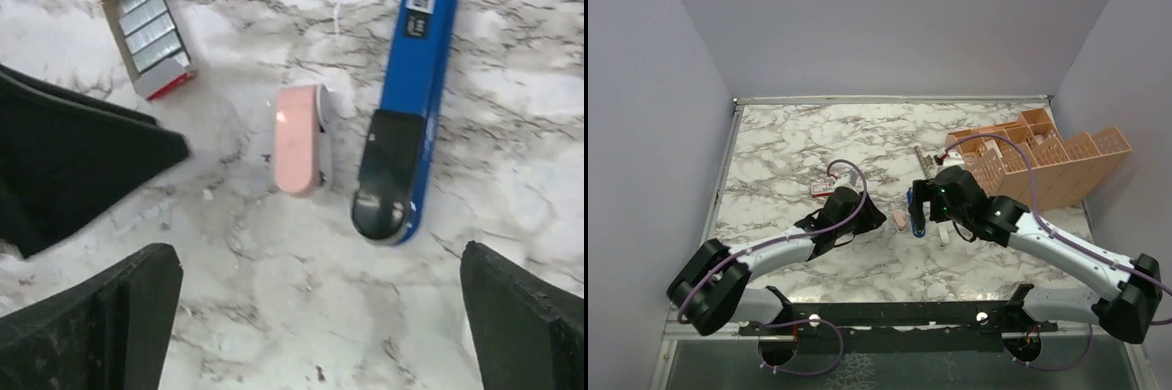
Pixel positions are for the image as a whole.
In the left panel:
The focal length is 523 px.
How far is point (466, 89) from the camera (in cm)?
29.8
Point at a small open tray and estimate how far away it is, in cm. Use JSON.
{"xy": [146, 33], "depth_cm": 33.6}
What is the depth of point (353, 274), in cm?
31.5
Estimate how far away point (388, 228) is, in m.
0.25
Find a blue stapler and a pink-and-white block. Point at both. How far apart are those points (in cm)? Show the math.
Blue stapler: at (411, 102), depth ≈ 25.7 cm
Pink-and-white block: at (297, 138), depth ≈ 28.4 cm
Offset in the image plane ≈ 6.0 cm
Depth offset = 28.4 - 25.7 = 2.7 cm
Straight-line distance = sqrt(offset in the image plane^2 + depth offset^2) = sqrt(6.0^2 + 2.7^2) = 6.6 cm
